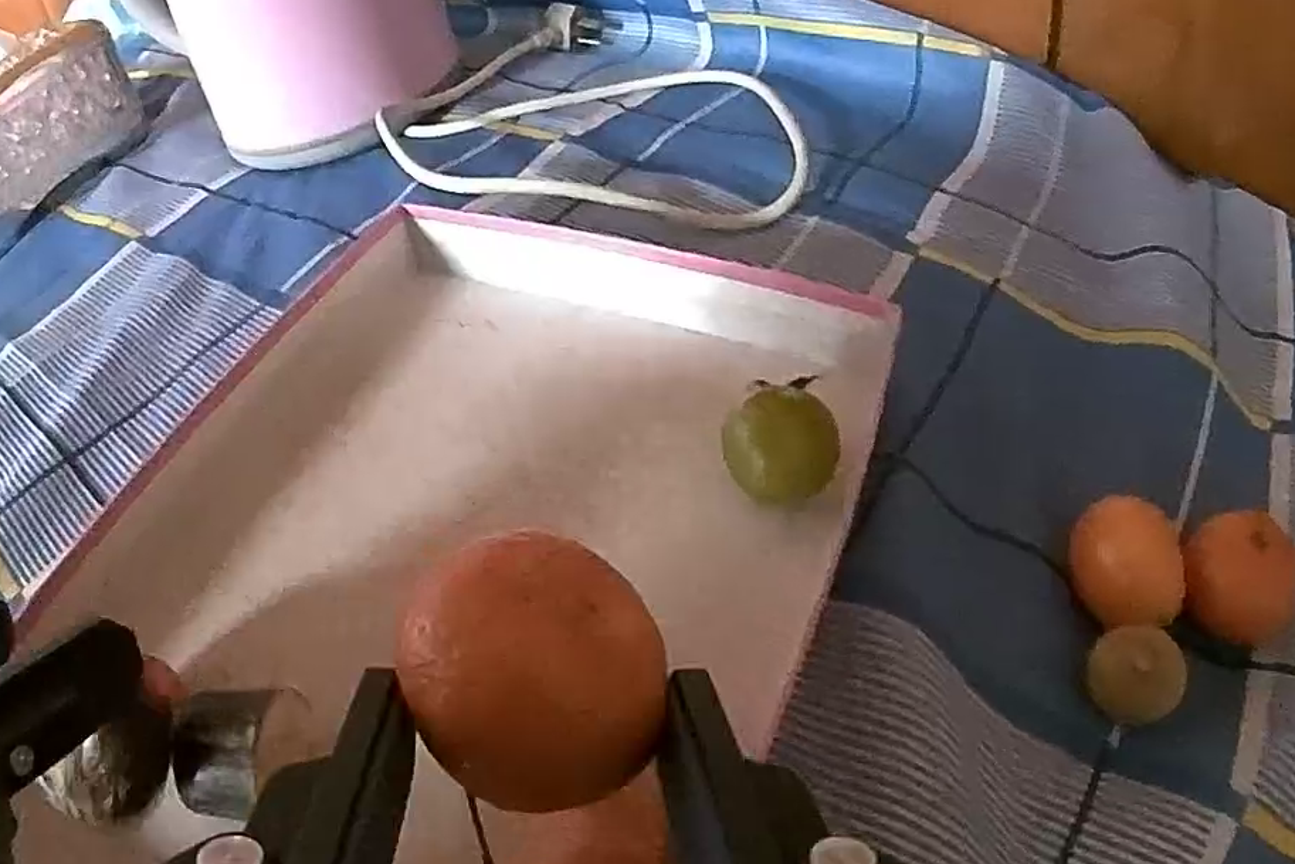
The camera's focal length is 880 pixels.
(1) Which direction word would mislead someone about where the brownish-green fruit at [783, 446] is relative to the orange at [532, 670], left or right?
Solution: left
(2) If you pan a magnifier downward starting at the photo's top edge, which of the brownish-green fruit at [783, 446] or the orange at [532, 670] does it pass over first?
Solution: the brownish-green fruit
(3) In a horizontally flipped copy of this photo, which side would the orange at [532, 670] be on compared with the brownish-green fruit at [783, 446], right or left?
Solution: right
